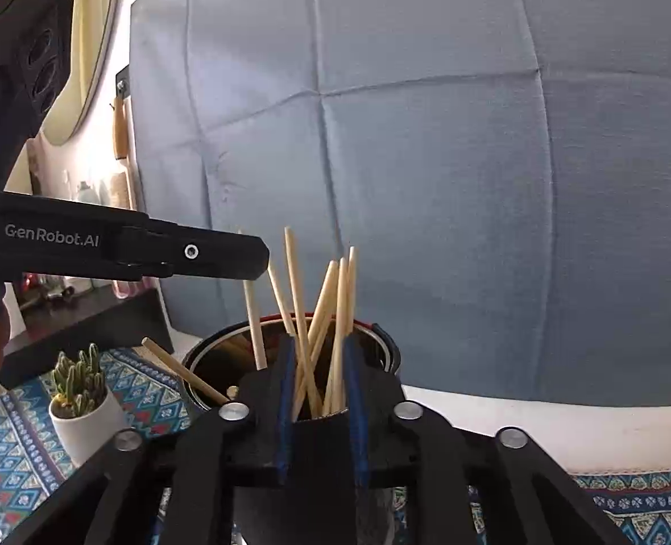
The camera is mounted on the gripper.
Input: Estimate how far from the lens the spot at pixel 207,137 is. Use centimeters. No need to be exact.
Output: 40cm.
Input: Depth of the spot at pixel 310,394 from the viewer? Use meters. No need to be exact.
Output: 0.19m.
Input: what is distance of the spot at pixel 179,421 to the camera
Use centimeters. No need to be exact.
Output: 34cm.
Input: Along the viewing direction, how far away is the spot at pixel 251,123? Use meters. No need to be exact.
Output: 0.36m.
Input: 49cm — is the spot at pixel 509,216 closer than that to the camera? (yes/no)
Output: Yes.
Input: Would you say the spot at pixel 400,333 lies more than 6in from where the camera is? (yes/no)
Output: Yes.
